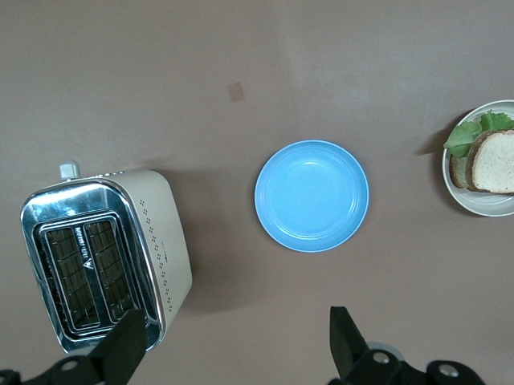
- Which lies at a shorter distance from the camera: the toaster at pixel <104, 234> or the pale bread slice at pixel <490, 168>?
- the toaster
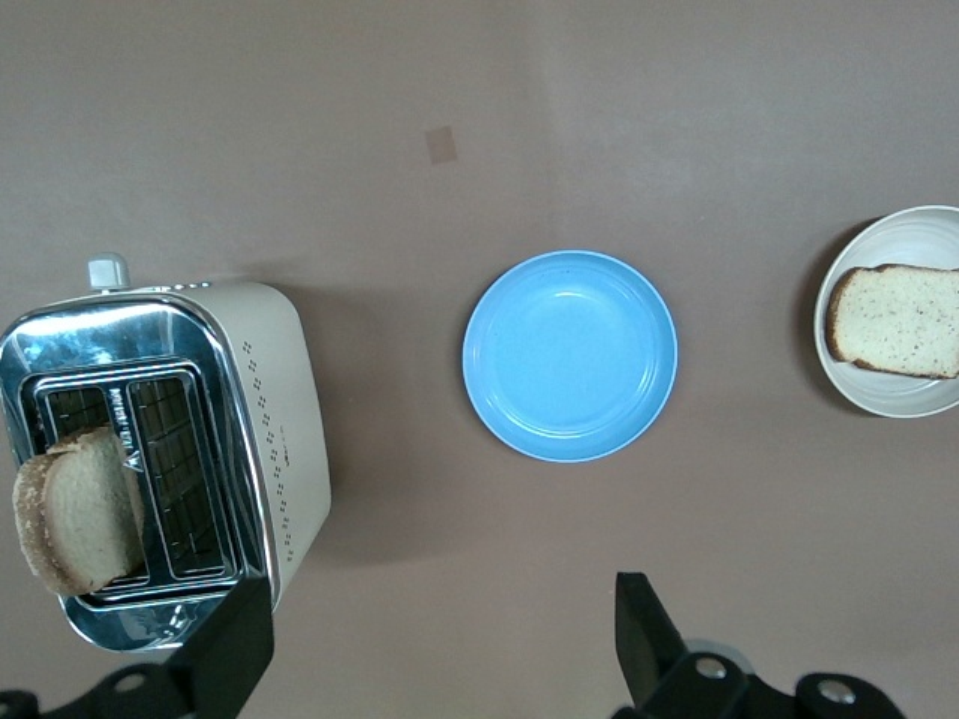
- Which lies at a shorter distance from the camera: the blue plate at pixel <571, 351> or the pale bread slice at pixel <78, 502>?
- the pale bread slice
